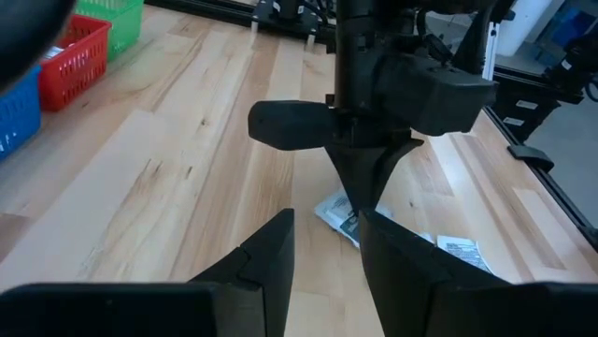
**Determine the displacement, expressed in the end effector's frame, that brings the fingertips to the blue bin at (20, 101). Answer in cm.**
left by 22.9 cm, up by 2.7 cm, forward by 14.0 cm

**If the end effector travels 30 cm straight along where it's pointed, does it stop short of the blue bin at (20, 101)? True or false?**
false

